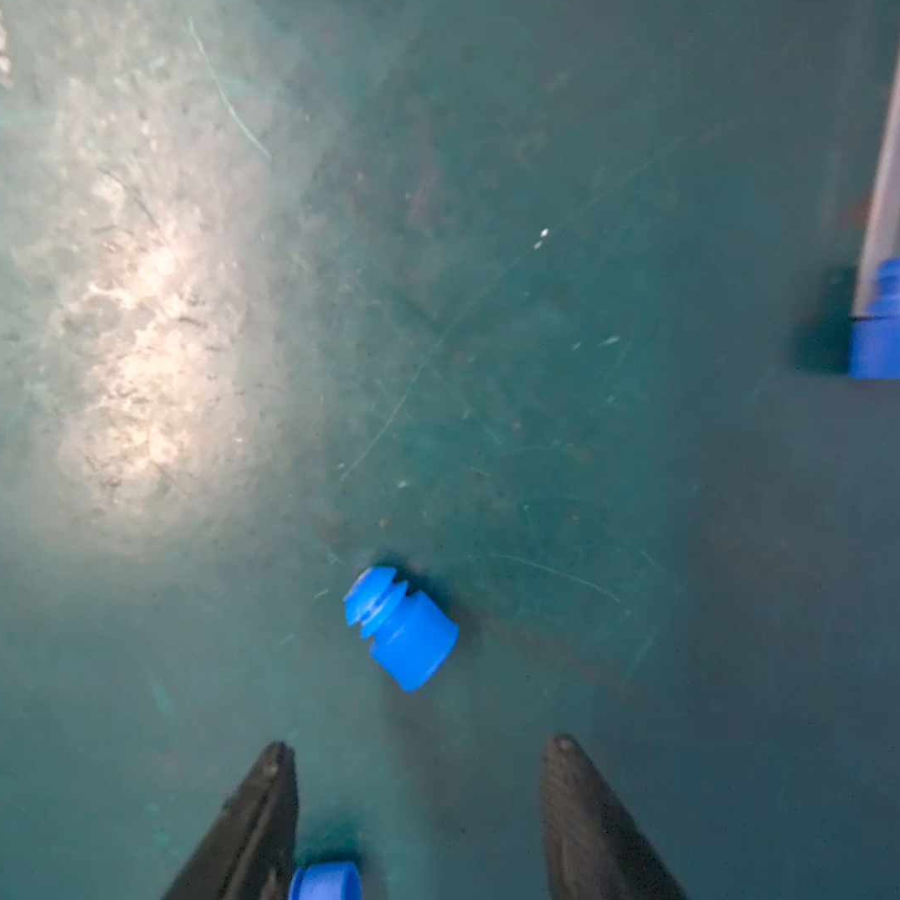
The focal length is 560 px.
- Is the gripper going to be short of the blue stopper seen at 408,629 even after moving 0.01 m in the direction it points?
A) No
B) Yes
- B
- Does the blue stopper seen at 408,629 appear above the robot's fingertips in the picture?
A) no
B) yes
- B
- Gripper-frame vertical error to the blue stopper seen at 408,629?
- Up 0.007 m
